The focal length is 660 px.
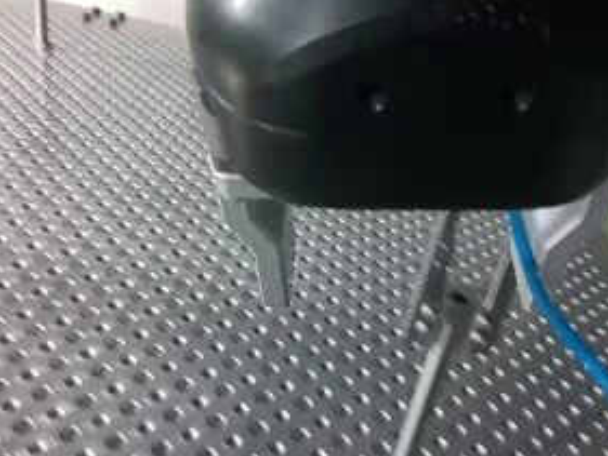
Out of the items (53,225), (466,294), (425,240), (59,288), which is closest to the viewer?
(466,294)

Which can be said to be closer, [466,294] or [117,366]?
[466,294]

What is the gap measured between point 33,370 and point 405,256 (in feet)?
0.83

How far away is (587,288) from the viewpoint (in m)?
0.47

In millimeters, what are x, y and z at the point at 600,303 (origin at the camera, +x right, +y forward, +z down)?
(211, 453, 54)

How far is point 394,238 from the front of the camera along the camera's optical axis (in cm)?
48.4

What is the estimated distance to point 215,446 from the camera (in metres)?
0.30

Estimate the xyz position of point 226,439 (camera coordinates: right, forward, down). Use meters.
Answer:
(-0.036, 0.304, 0.098)

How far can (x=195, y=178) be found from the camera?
1.681 feet

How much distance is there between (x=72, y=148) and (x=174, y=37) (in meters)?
0.31

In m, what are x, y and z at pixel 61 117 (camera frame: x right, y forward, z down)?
(-0.196, 0.561, -0.089)

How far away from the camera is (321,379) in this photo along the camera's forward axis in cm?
34.6

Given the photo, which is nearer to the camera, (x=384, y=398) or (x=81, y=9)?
(x=384, y=398)

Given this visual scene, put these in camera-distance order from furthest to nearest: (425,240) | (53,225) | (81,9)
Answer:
(81,9)
(425,240)
(53,225)

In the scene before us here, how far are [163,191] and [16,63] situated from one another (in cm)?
25.3

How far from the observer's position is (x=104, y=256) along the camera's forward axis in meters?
0.41

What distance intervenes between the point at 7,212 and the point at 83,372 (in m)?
0.16

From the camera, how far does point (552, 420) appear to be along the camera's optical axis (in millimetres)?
346

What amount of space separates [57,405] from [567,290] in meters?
0.34

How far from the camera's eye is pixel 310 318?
388mm

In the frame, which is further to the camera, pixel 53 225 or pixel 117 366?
pixel 53 225

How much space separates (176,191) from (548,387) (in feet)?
0.96

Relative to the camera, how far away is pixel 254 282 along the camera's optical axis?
411mm
